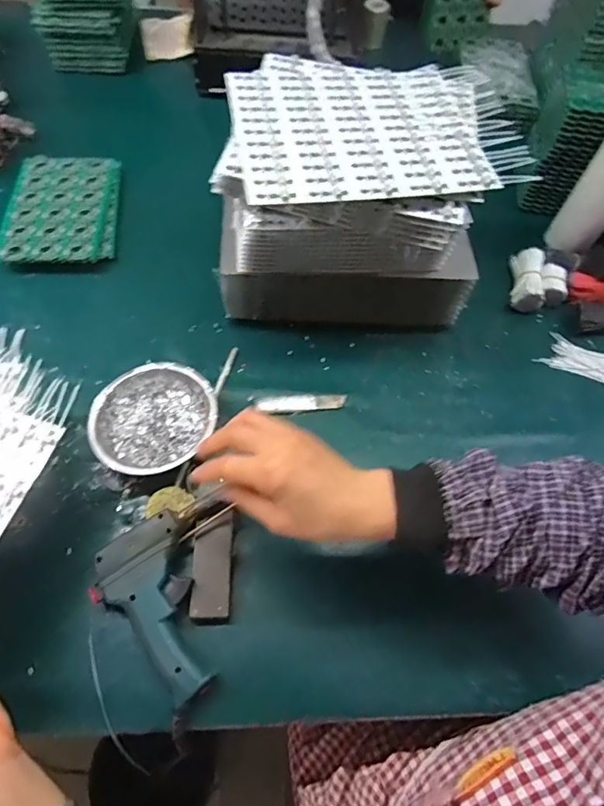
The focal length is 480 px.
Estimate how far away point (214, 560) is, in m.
0.446
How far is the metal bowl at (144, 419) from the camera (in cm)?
51.5
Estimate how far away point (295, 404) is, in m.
0.552
